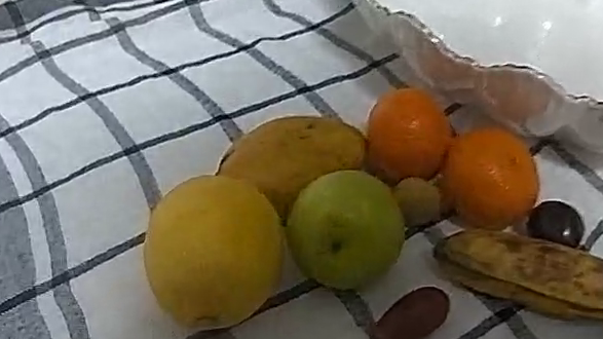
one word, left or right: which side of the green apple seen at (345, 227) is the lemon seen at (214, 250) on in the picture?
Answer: left
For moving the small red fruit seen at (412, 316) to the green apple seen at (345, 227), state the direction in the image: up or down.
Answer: up
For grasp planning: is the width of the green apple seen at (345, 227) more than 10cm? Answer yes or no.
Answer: no
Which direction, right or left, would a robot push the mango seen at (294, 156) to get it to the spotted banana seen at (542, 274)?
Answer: right
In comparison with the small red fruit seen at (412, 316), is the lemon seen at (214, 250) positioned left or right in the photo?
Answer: left
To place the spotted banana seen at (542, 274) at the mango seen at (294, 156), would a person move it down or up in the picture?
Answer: up
